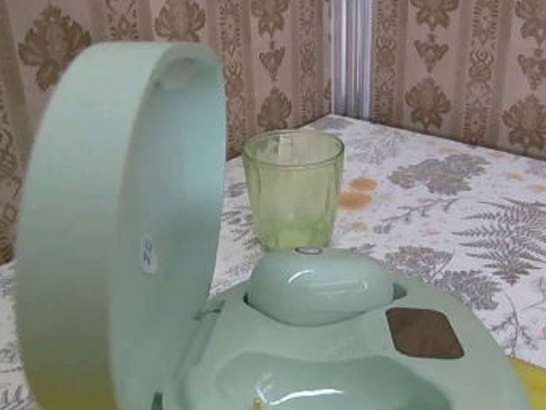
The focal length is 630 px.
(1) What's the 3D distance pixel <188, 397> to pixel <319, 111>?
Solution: About 828mm.
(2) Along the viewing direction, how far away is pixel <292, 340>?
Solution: About 76mm.
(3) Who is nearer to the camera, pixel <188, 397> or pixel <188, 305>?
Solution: Pixel <188, 397>.
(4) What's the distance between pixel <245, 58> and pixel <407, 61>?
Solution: About 234mm.
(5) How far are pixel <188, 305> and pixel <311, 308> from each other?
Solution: About 17mm.
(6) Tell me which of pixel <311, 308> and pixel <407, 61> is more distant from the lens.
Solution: Pixel <407, 61>.
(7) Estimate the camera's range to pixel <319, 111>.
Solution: About 874mm.
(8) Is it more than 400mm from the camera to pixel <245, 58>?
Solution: Yes.
